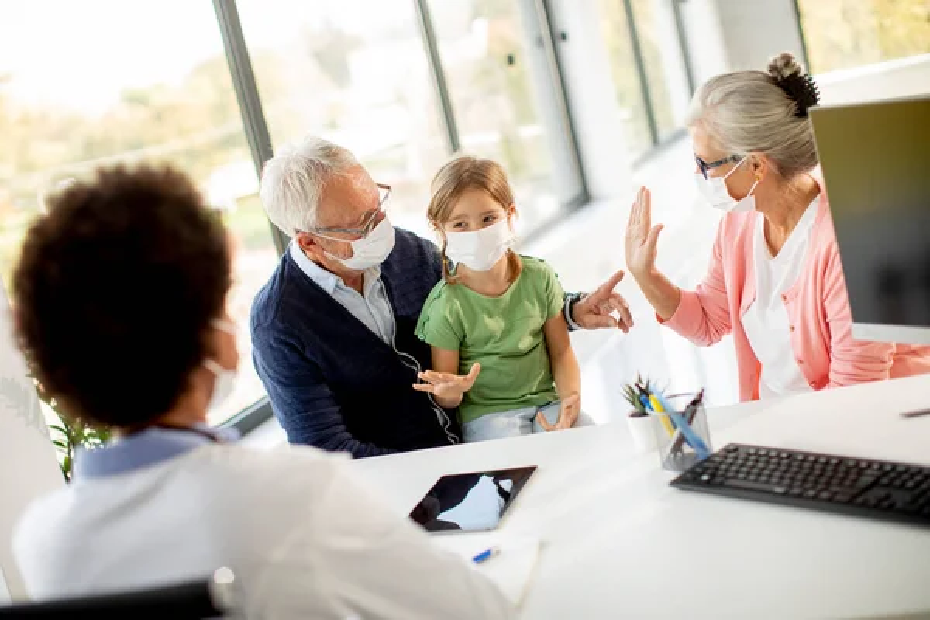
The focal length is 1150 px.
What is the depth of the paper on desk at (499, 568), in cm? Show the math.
Opposite edges: (435, 535), (521, 605)
Physical span across the view ≈ 15.7 cm
Span in the image = √((521 − 435)² + (605 − 535)²) = 111 px
Depth = focal length × physical span / span in the image = 1150 × 15.7 / 111 = 162.7 cm
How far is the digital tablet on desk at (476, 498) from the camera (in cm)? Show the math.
Opposite edges: (411, 515), (536, 467)
Physical span across the view ≈ 21.9 cm
Span in the image = √((536 − 411)² + (515 − 467)²) = 134 px
Depth = focal length × physical span / span in the image = 1150 × 21.9 / 134 = 187.9 cm
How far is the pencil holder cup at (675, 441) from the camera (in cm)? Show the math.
Opposite edges: (676, 393), (687, 469)
Physical span across the view ≈ 11.9 cm
Span in the image = √((687 − 676)² + (469 − 393)²) = 77 px
Depth = focal length × physical span / span in the image = 1150 × 11.9 / 77 = 177.7 cm
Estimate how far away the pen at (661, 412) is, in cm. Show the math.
Opposite edges: (650, 396), (673, 434)
Physical span across the view ≈ 7.0 cm
Span in the image = √((673 − 650)² + (434 − 396)²) = 44 px
Depth = focal length × physical span / span in the image = 1150 × 7.0 / 44 = 183.0 cm
